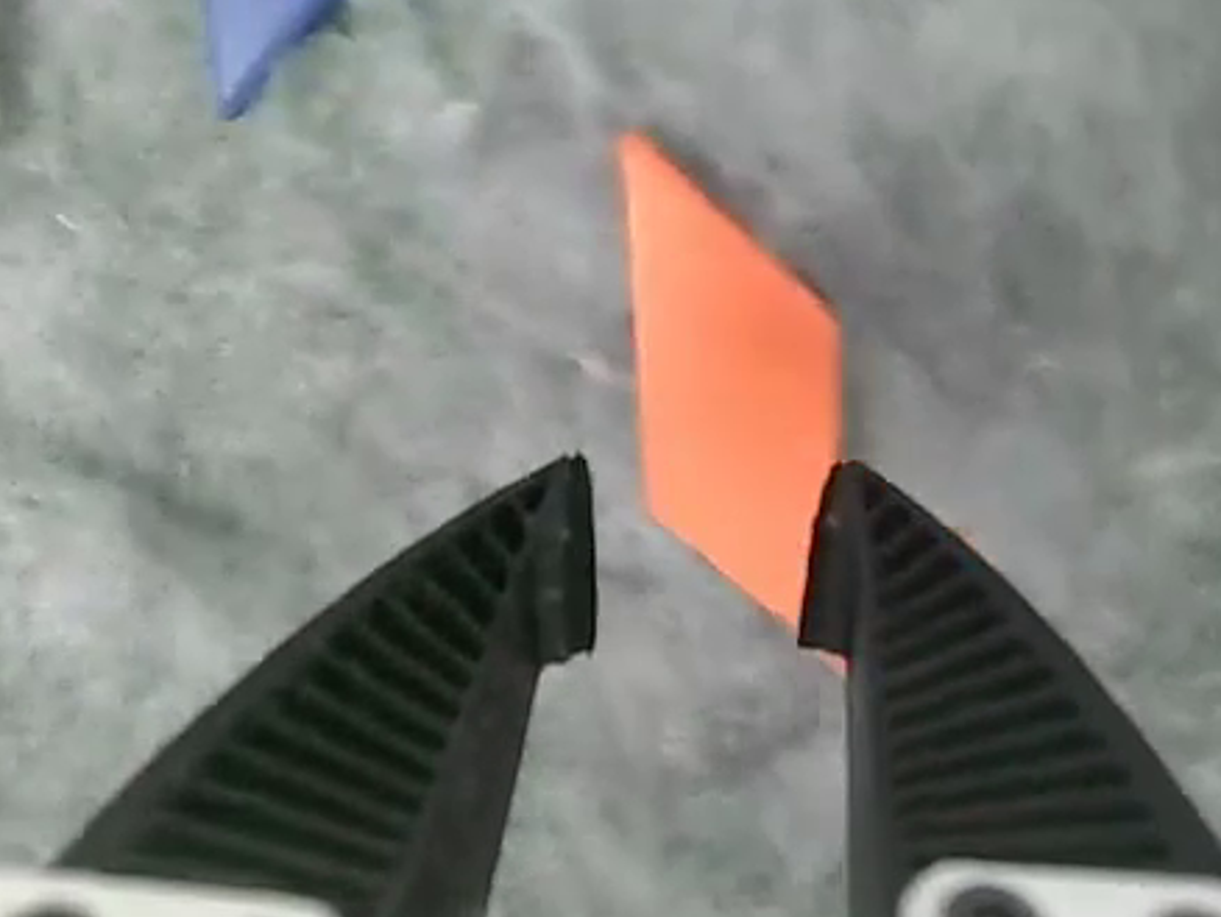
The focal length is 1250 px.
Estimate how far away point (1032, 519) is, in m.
0.173
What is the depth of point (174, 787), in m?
0.084
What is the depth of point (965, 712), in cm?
9.4
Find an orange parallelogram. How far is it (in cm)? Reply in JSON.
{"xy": [734, 372], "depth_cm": 15.9}
